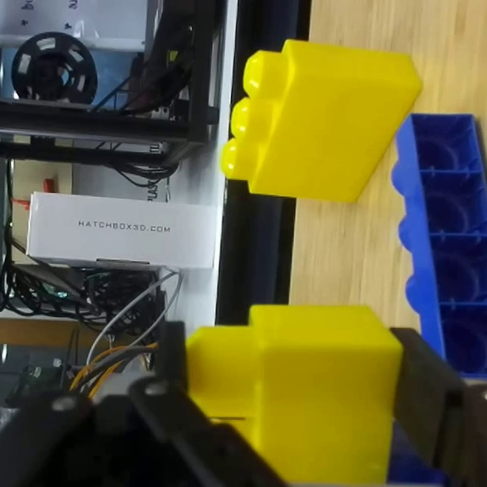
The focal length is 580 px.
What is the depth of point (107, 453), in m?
0.114
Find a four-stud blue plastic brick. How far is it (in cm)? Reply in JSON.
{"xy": [457, 287], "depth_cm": 26.5}
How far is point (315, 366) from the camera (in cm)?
15.3
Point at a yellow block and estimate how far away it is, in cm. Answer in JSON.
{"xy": [316, 119], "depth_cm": 35.3}
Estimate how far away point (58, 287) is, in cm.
130.6
